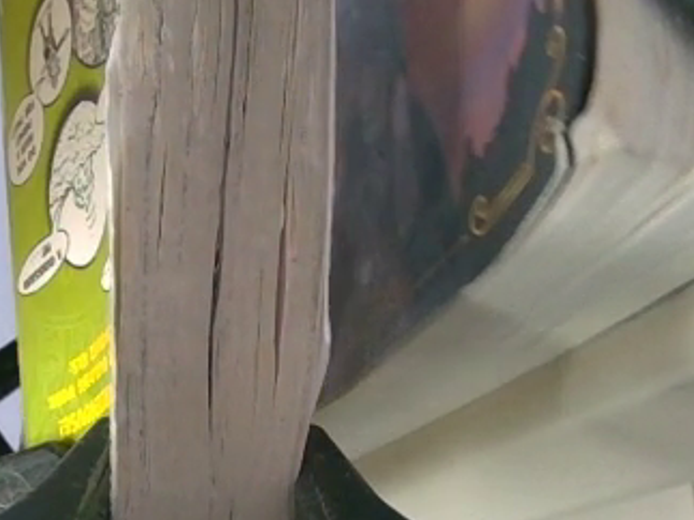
**Question:** For this image, determine the depth of point (x=312, y=486). Use cm. No need to be exact.
**Answer:** 11 centimetres

**Question:** Please report the distance between the lens and point (x=181, y=377). Use cm. No need to be exact.
**Answer:** 11 centimetres

**Question:** depth of point (x=48, y=286)
Use cm. No need to be exact.
**Answer:** 21 centimetres

**Question:** What's farther from the viewpoint: point (x=432, y=41) or point (x=168, y=226)?
**Answer:** Point (x=432, y=41)

**Question:** how far away is point (x=439, y=7) from the camera in this shot
Use cm. No need to be exact.
**Answer:** 16 centimetres

**Question:** How far back from the lens is point (x=521, y=441)? Use cm. No need to be exact.
**Answer:** 17 centimetres

